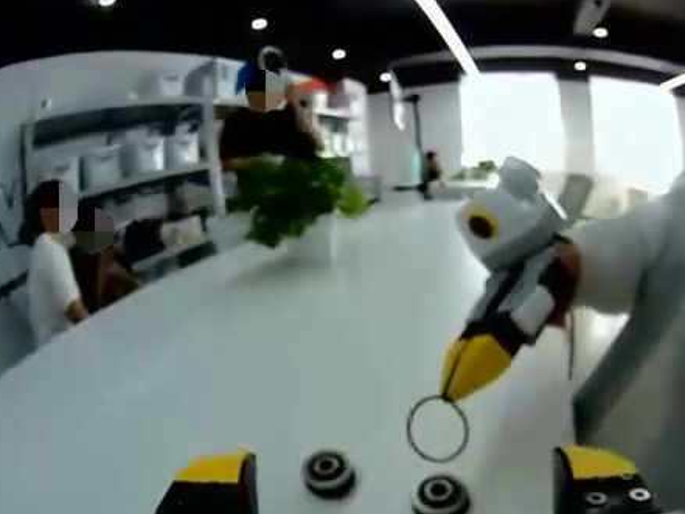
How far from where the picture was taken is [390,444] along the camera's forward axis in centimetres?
25.8

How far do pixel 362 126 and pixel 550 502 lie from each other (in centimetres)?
502.3

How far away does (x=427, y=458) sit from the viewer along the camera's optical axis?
0.233m

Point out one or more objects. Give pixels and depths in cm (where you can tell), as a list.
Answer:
- wheels (330, 474): 21.4 cm
- ring (437, 430)
- potted plant (299, 201): 80.1 cm

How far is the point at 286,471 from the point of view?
0.799 ft

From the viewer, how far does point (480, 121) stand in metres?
4.603

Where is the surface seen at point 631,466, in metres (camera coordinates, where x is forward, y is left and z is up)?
(0.055, -0.086, -0.062)

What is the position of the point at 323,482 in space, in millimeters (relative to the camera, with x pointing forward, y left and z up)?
(209, 21, -169)

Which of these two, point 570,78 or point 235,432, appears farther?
point 570,78

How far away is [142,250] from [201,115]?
129.6 centimetres

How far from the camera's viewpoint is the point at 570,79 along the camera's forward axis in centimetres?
367.5

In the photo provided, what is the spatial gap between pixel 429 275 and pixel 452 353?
0.471 metres

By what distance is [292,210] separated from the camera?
0.811 metres

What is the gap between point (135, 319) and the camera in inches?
28.05

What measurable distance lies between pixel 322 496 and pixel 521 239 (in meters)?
0.255

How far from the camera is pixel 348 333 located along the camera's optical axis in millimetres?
481

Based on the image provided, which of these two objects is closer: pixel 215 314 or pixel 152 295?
pixel 215 314

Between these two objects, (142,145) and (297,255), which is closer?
(297,255)
